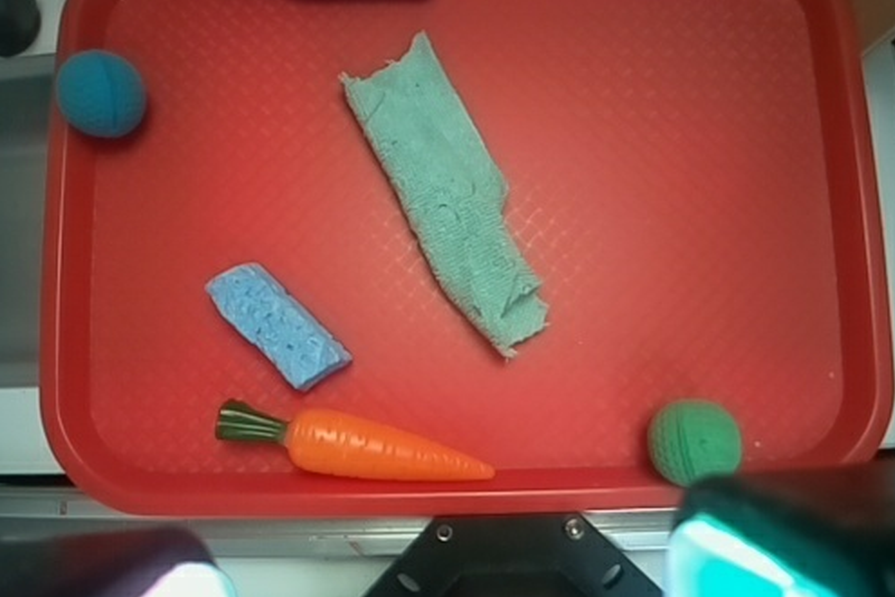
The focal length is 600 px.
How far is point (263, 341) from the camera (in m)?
0.274
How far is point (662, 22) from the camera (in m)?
0.313
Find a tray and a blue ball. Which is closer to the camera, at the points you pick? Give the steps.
Tray: at (722, 183), depth ≈ 30.6 cm
Blue ball: at (103, 93), depth ≈ 27.2 cm
Compare the depths: 27.2 < 30.6
Answer: blue ball
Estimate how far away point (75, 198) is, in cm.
28.9
